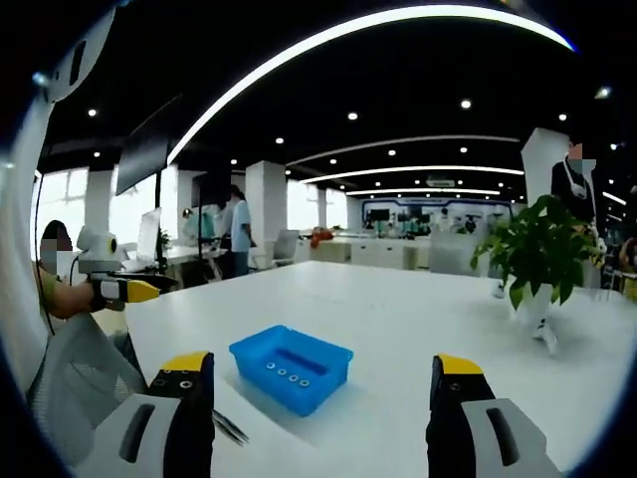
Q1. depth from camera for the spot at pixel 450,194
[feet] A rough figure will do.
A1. about 15 feet

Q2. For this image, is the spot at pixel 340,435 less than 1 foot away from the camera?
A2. yes

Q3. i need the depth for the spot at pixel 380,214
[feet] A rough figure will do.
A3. about 16 feet

